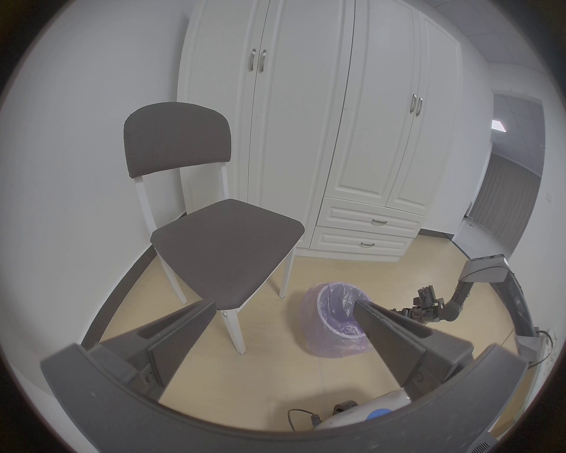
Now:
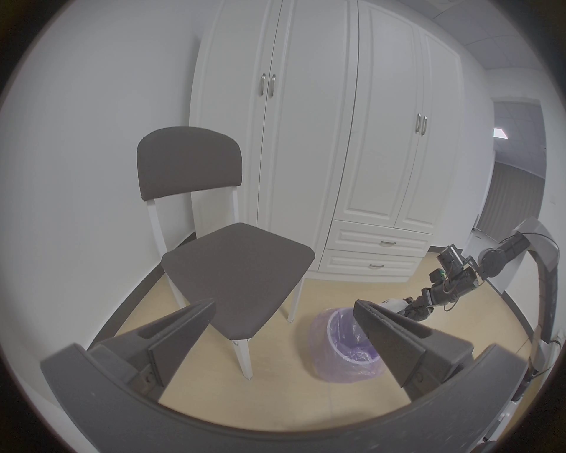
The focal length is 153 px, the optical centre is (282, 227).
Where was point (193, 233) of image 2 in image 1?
[184, 212]
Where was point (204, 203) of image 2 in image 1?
[193, 181]
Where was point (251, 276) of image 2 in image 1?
[240, 249]
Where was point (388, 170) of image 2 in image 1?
[381, 148]
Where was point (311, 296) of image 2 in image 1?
[302, 273]
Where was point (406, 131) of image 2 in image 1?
[400, 110]
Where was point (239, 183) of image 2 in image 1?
[228, 159]
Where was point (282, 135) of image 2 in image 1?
[273, 110]
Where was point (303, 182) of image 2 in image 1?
[294, 158]
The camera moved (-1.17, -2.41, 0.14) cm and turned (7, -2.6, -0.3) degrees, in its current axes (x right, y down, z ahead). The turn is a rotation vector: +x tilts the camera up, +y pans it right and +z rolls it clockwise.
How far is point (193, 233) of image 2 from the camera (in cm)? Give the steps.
Match in image 1: (184, 212)
Lens distortion: too large to triangulate
Depth ~ 115.9 cm
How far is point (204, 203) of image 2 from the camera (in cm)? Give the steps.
Match in image 1: (193, 181)
Lens distortion: too large to triangulate
Depth ~ 79.4 cm
